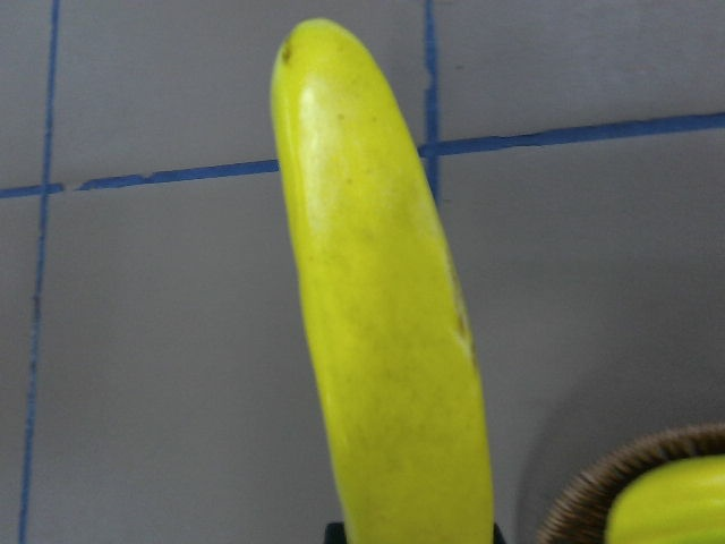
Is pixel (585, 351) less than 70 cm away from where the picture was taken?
yes
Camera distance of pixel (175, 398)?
Pixel (175, 398) appears at a camera distance of 44.2 cm.
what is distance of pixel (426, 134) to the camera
The depth of pixel (426, 134) is 37.8 cm.
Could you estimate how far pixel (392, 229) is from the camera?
Seen from the camera, pixel (392, 229) lies at a depth of 12.3 cm.
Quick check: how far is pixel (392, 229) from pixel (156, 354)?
Pixel (156, 354) lies at a distance from pixel (392, 229) of about 38.8 cm.
